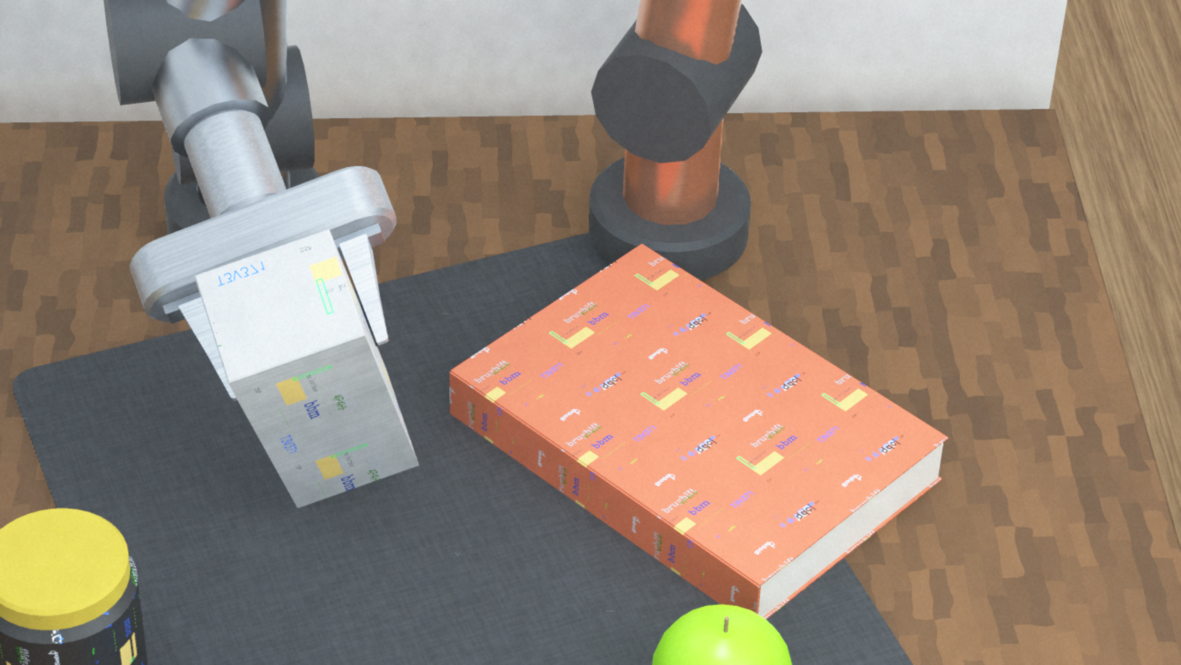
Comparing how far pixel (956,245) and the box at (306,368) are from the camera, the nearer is the box at (306,368).
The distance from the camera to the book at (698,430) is 1.68 meters.
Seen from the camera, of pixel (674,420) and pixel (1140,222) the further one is pixel (1140,222).
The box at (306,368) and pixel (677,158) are 0.37 meters apart.
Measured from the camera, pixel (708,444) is 1.67 meters away.
